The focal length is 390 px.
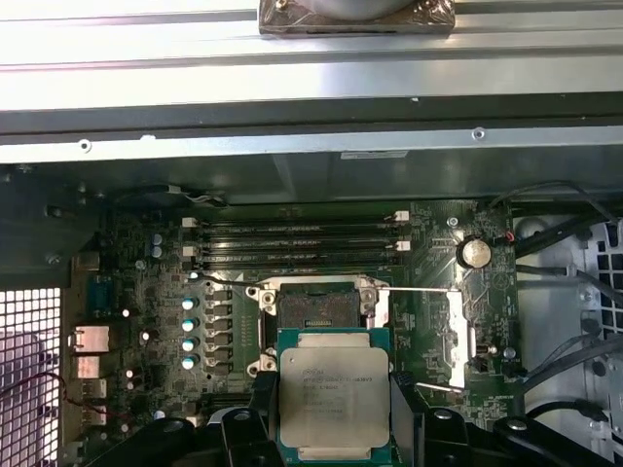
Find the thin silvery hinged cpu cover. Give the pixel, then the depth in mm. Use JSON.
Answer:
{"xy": [459, 336], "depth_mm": 228}

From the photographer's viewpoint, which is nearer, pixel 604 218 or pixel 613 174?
pixel 613 174

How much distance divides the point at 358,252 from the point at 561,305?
159mm

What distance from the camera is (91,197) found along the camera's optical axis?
0.750 feet

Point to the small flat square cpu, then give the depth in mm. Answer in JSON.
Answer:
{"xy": [334, 404], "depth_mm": 150}

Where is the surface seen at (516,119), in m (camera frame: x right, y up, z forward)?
(0.072, 0.041, 0.133)

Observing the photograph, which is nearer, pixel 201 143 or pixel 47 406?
pixel 201 143

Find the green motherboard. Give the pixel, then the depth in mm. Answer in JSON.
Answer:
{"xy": [146, 321], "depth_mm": 278}

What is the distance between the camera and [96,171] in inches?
7.62

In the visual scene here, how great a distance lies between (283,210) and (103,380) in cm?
17.0

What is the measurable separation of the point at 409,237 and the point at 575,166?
10.7 centimetres

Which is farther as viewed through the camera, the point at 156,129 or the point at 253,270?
the point at 253,270

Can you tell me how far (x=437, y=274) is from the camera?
10.89 inches

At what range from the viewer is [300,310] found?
0.897 ft

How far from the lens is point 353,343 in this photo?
0.516 feet

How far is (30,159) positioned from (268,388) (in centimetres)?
11.8

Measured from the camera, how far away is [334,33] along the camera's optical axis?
1.040 feet

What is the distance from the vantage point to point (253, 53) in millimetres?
318

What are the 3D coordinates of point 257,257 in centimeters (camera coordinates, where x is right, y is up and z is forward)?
(-3.7, -1.4, 27.9)

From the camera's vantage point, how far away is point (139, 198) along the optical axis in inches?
10.05

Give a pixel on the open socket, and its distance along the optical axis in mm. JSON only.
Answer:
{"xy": [316, 309], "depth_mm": 273}
